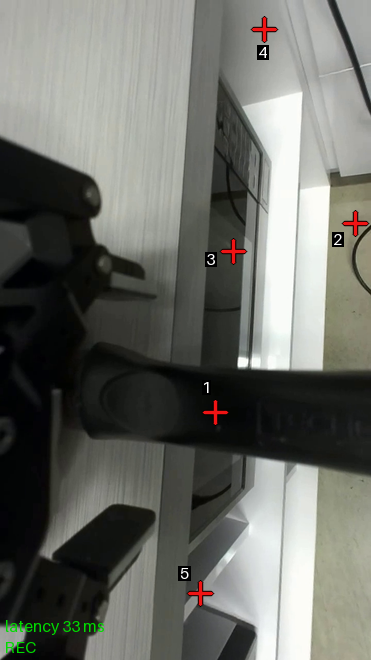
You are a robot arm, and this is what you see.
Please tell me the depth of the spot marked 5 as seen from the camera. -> Roughly 0.423 m.
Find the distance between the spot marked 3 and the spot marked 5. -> Roughly 0.403 m.
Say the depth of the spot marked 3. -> Roughly 0.484 m.
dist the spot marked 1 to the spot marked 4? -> Roughly 0.609 m.
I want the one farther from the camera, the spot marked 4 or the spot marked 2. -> The spot marked 2.
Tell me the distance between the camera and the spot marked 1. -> Roughly 0.104 m.
